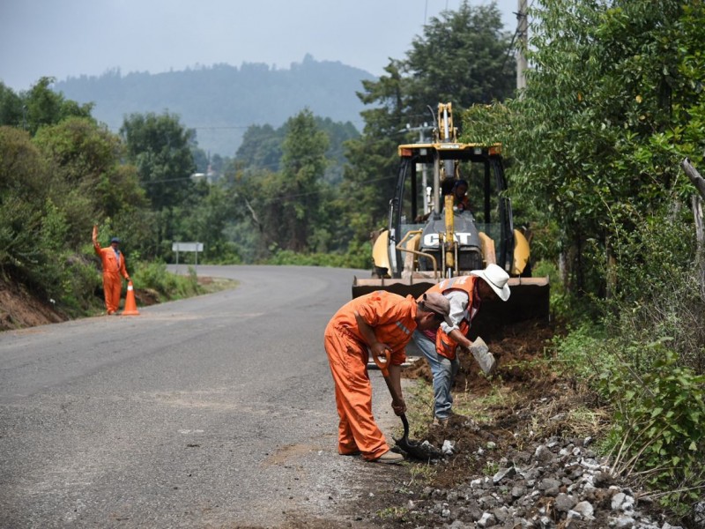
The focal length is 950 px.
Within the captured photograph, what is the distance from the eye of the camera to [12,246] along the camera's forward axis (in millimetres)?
18984

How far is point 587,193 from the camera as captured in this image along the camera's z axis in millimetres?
11547

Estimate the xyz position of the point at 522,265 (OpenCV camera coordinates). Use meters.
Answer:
(2.42, 0.02, 13.54)

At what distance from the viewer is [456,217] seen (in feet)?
43.1

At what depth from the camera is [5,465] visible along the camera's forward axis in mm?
6832

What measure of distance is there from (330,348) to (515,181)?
657 cm

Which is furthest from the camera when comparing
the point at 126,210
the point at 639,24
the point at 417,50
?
the point at 417,50

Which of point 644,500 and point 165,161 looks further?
point 165,161

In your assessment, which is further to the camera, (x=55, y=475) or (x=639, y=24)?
(x=639, y=24)

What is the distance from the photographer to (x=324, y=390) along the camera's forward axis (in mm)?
10625

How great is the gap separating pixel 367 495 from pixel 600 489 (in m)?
1.51

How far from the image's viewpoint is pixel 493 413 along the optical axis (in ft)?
29.4

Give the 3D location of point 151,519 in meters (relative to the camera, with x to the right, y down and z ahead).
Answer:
(-1.19, 1.51, 5.63)

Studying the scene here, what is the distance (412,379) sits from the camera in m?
11.3

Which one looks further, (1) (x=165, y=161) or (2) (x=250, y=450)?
(1) (x=165, y=161)

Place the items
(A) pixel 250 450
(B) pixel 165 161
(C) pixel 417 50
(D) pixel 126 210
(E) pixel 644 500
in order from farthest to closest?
(B) pixel 165 161, (C) pixel 417 50, (D) pixel 126 210, (A) pixel 250 450, (E) pixel 644 500

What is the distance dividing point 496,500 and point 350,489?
39.8 inches

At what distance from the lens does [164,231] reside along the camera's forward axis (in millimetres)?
69562

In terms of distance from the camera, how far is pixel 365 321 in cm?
731

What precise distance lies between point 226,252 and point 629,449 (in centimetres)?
6986

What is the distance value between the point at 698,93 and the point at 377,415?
511 centimetres

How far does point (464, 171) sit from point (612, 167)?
10.4m

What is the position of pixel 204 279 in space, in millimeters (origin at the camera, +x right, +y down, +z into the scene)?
(-6808, 667, 43562)
